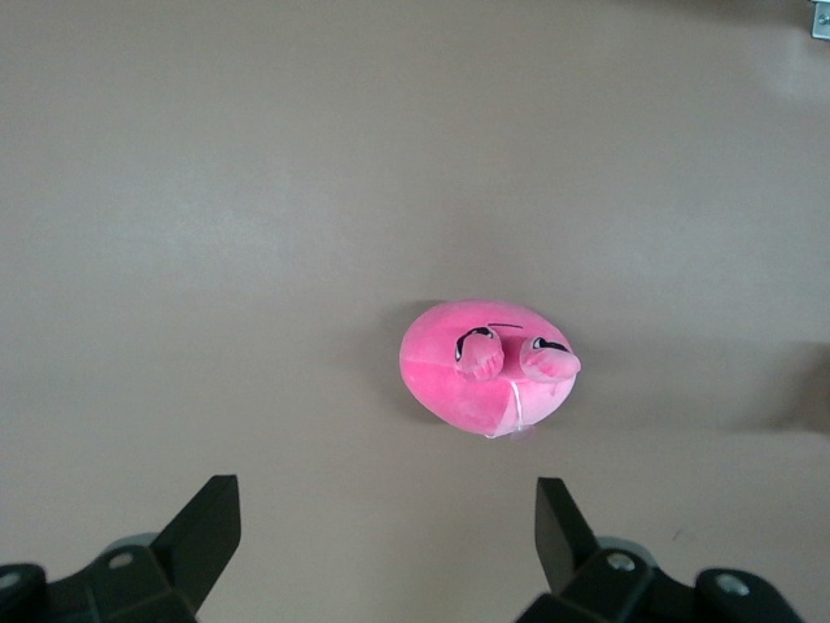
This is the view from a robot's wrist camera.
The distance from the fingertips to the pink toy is 28 cm.
